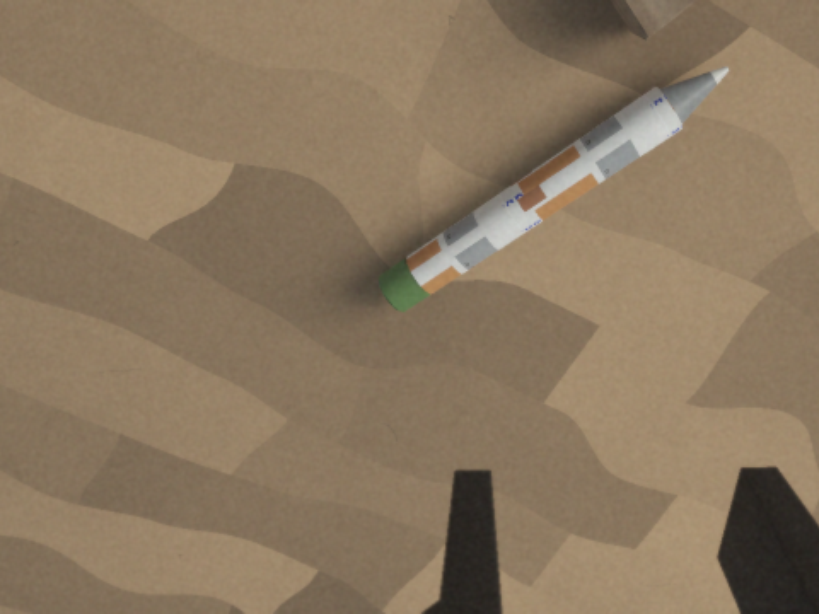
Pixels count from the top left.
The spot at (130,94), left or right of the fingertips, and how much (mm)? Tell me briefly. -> 130 millimeters to the left.
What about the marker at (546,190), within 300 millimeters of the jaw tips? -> yes
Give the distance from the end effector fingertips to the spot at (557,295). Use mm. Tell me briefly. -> 171 millimeters.
